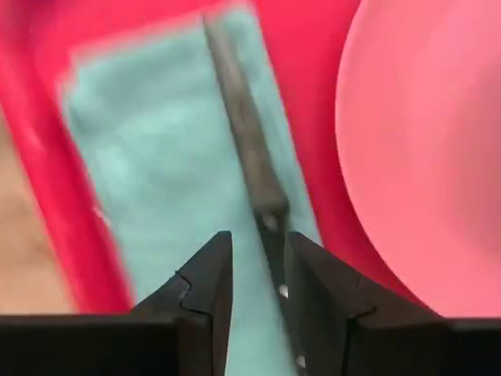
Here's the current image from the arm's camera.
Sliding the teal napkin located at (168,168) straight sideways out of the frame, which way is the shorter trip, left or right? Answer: left
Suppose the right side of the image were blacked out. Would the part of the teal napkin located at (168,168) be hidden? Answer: no
